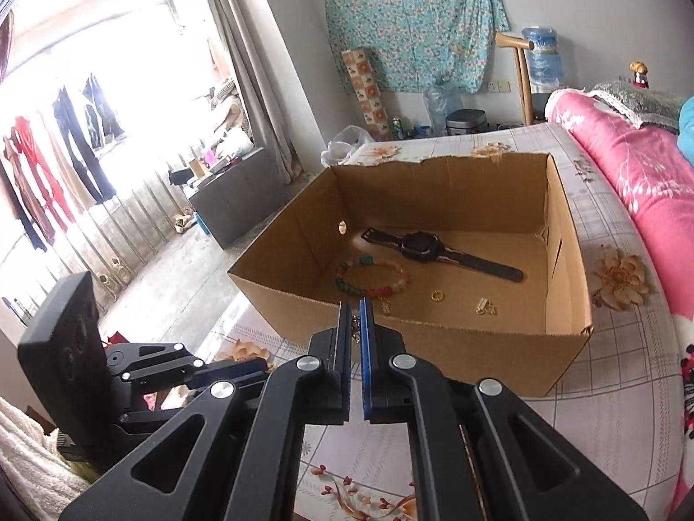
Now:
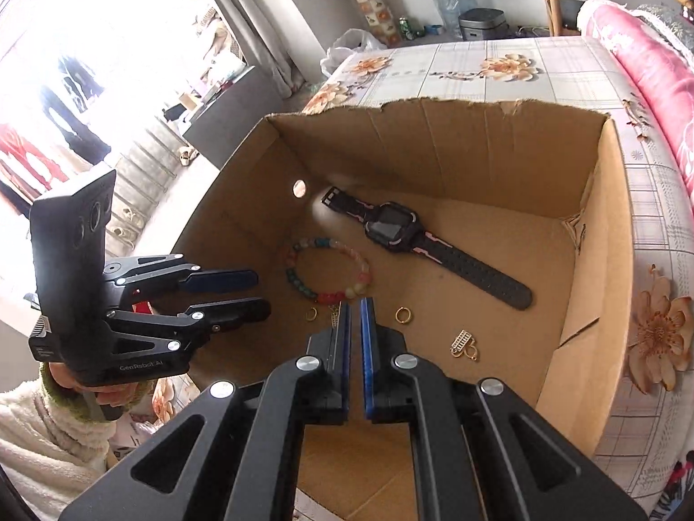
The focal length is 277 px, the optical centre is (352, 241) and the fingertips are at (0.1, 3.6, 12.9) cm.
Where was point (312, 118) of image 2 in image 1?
[369, 168]
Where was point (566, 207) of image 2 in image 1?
[536, 223]
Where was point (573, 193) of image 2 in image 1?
[538, 212]
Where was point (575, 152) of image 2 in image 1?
[534, 181]
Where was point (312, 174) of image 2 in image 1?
[352, 217]
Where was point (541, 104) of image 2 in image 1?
[511, 155]
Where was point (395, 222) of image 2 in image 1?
[423, 241]
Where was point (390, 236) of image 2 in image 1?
[421, 249]
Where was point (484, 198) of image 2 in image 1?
[482, 225]
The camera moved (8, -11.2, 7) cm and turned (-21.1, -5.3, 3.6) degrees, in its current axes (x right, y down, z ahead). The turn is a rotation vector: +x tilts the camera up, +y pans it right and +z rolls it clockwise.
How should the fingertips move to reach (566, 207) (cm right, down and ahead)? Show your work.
In image 1: (536, 223)
Lens distortion: large, but it mostly cancels out here
Without the rotation = (536, 223) rotated by (21.1, 5.3, -3.6) degrees = (595, 92)
Shift in y = 92 − 207 = -115 px
Pixels from centre = 92 − 241 = -149 px
Depth = (focal length × move down − pixels from centre × move ahead) / shift = (277 × (-11.2) − (-149) × 7) / (-115) = (-3102.4 − (-1043)) / (-115) = -2059.4 / (-115) = 17.9 cm
Right of the camera ≈ 17.8 cm
Down from the camera ≈ -2.9 cm
From the fingertips = (right, down, depth) − fingertips = (17.8, -2.9, 17.9) − (0.1, 3.6, 12.9) = (17.7, -6.5, 5.0) cm
Would closing now pinch that exact spot? no
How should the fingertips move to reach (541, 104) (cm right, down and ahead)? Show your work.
In image 1: (511, 155)
Lens distortion: large, but it mostly cancels out here
Without the rotation = (511, 155) rotated by (21.1, 5.3, -3.6) degrees = (580, -6)
Shift in y = -6 − 104 = -110 px
Pixels from centre = -6 − 241 = -247 px
Depth = (focal length × move down − pixels from centre × move ahead) / shift = (277 × (-11.2) − (-247) × 7) / (-110) = (-3102.4 − (-1729)) / (-110) = -1373.4 / (-110) = 12.5 cm
Right of the camera ≈ 11.5 cm
Down from the camera ≈ -8.3 cm
From the fingertips = (right, down, depth) − fingertips = (11.5, -8.3, 12.5) − (0.1, 3.6, 12.9) = (11.4, -11.9, -0.4) cm
Would closing now pinch that exact spot? no
